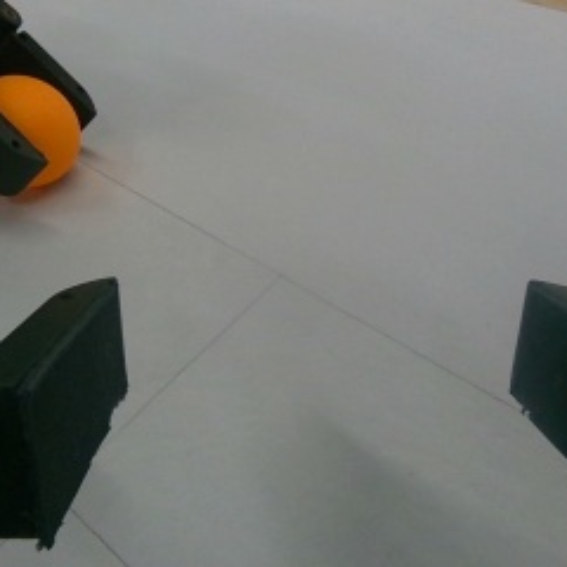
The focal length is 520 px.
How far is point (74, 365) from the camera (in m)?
0.074
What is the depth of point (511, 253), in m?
0.185
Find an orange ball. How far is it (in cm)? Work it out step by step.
Location: (36, 109)
Edges: (15, 76), (63, 173)
Size in the image = sqrt((63 - 15)^2 + (173 - 76)^2) = 108 px
Physical size ≈ 3.7 cm
Distance from the camera = focal length * physical size / size in the image = 520 * 3.7 / 108 = 17.8 cm
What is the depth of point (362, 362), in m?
0.153
